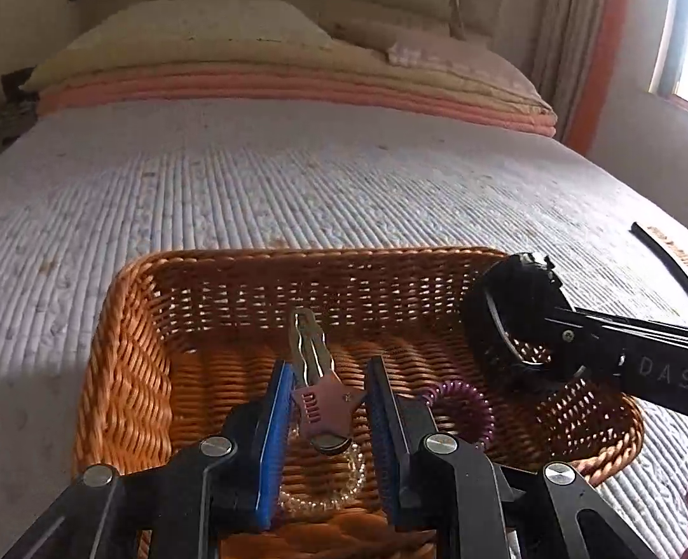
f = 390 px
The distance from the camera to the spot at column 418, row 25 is 145 centimeters.
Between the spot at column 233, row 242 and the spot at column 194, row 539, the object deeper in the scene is the spot at column 233, row 242.
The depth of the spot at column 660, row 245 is 57 centimeters.
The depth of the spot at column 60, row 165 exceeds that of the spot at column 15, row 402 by 28 centimeters.
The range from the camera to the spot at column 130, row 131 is 59 centimeters.
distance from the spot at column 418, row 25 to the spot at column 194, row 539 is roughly 186 centimeters
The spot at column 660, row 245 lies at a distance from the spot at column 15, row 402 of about 92 centimeters.
